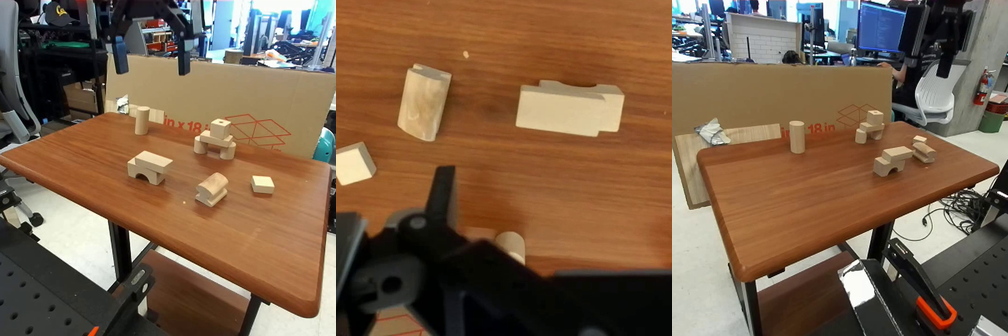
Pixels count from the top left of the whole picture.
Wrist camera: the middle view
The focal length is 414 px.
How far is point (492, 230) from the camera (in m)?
0.396
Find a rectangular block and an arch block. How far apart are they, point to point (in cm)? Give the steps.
Rectangular block: at (560, 110), depth ≈ 29.7 cm
Arch block: at (613, 111), depth ≈ 30.6 cm
Offset across the image ≈ 4.0 cm
Depth offset = 30.6 - 29.7 = 0.9 cm
Straight-line distance = √(offset across the image² + depth offset²) = √(4.0² + 0.9²) = 4.1 cm
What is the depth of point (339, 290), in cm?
8.8
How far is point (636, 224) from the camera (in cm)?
38.0
